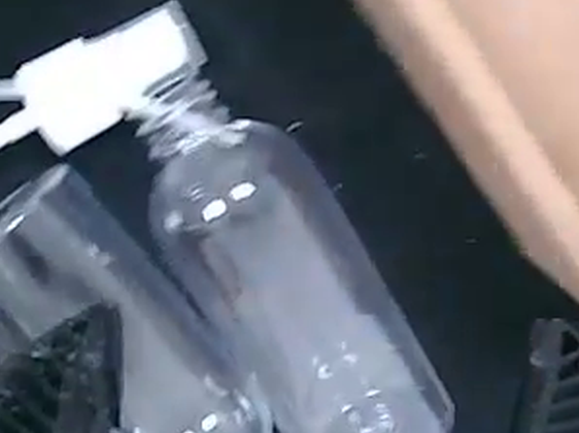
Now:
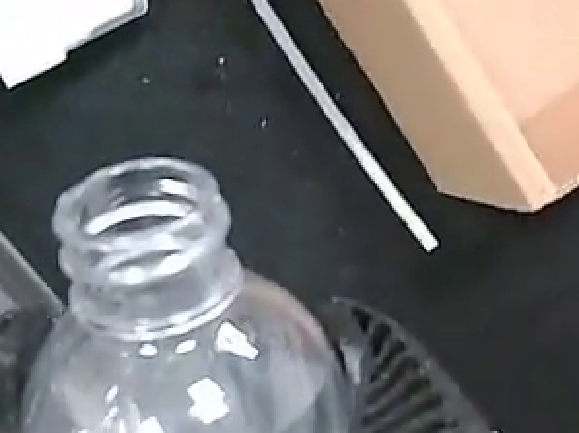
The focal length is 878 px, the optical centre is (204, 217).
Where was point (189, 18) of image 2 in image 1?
[258, 72]
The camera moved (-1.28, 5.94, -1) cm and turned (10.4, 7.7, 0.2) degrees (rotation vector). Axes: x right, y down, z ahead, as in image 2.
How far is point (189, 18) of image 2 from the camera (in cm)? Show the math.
Match in image 1: (258, 72)
Lens distortion: small
Corrected for the turn = (258, 72) rotated by (-10.4, -7.7, -0.2) degrees = (139, 233)
Disparity in y = 233 - 18 = 215 px
Pixels from centre = 233 - 217 = 16 px
Depth = (focal length * move down - pixels from centre * move ahead) / disparity = (878 * 5.94 - 16 * (-1)) / 215 = (5215.32 - (-16)) / 215 = 5231.32 / 215 = 24.3 cm
